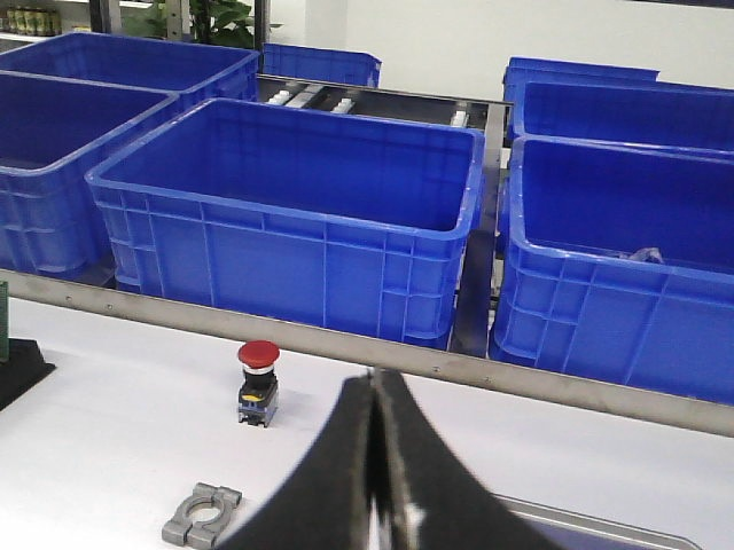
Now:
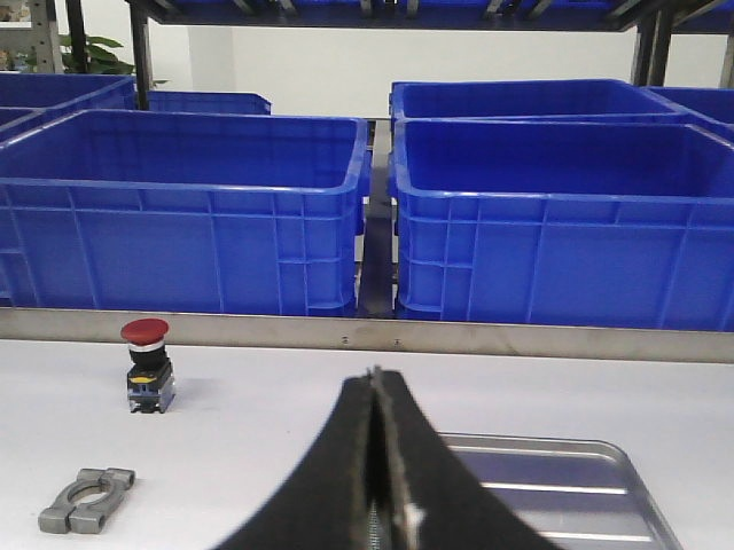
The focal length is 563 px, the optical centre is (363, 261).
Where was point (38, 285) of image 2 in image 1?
[164, 278]
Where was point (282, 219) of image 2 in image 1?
[392, 254]
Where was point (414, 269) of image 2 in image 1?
[515, 316]
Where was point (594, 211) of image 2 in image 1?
[720, 291]
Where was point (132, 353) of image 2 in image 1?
[245, 373]
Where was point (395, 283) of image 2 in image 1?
[492, 310]
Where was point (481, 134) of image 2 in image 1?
[604, 160]
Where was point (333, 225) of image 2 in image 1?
[440, 265]
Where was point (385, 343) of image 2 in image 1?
[475, 378]
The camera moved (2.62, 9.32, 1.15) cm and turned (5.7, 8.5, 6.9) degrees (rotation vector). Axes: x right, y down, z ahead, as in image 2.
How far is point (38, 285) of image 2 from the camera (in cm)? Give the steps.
Match in image 1: (164, 278)
Lens distortion: small
Without the rotation = (164, 278) rotated by (-5.7, -8.5, -6.9) degrees = (69, 369)
Disparity in y = 369 − 285 = 84 px
Pixels from centre = 369 − 261 = 108 px
Depth = (focal length × move down − pixels from centre × move ahead) / disparity = (563 × 9.32 − 108 × 1.15) / 84 = (5247.16 − 124.2) / 84 = 5122.96 / 84 = 61.0 cm
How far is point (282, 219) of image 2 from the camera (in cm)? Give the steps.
Match in image 1: (392, 254)
Lens distortion: small
Without the rotation = (392, 254) rotated by (-5.7, -8.5, -6.9) degrees = (311, 312)
Disparity in y = 312 − 219 = 93 px
Pixels from centre = 312 − 261 = 51 px
Depth = (focal length × move down − pixels from centre × move ahead) / disparity = (563 × 9.32 − 51 × 1.15) / 93 = (5247.16 − 58.65) / 93 = 5188.51 / 93 = 55.8 cm
